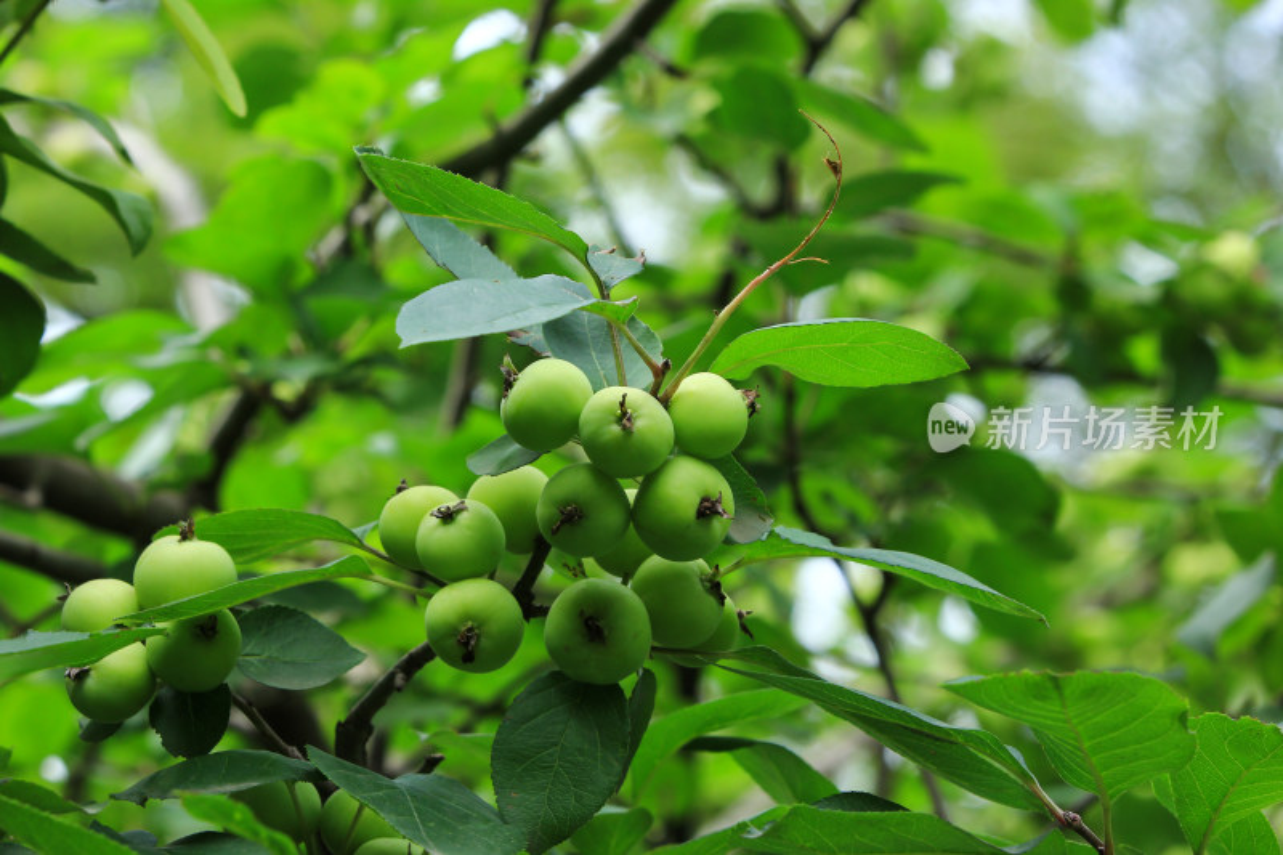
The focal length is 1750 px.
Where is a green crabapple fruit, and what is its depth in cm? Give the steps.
Location: (597, 631)
Opposite edges: (549, 613), (648, 650)
Size in pixels = √((648 - 549)² + (650 - 613)²) = 106 px
Real size ≈ 2.2 cm
Distance = focal length × real size / size in pixels = 1750 × 2.2 / 106 = 36.3 cm
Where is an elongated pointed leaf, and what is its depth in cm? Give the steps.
Location: (890, 563)
Opposite edges: (736, 506), (1044, 618)
Size in pixels = √((1044 - 736)² + (618 - 506)²) = 328 px
Real size ≈ 6.7 cm
Distance = focal length × real size / size in pixels = 1750 × 6.7 / 328 = 35.7 cm
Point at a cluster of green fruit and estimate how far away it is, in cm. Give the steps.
Location: (587, 526)
Opposite edges: (427, 613), (754, 405)
Size in pixels = √((754 - 427)² + (613 - 405)²) = 388 px
Real size ≈ 8.1 cm
Distance = focal length × real size / size in pixels = 1750 × 8.1 / 388 = 36.5 cm
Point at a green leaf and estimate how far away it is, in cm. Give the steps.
Location: (905, 730)
Opposite edges: (725, 653), (1040, 804)
Size in pixels = √((1040 - 725)² + (804 - 653)²) = 349 px
Real size ≈ 7.5 cm
Distance = focal length × real size / size in pixels = 1750 × 7.5 / 349 = 37.6 cm
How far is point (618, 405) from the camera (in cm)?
35.0
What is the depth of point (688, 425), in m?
0.361
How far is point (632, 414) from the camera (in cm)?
35.0
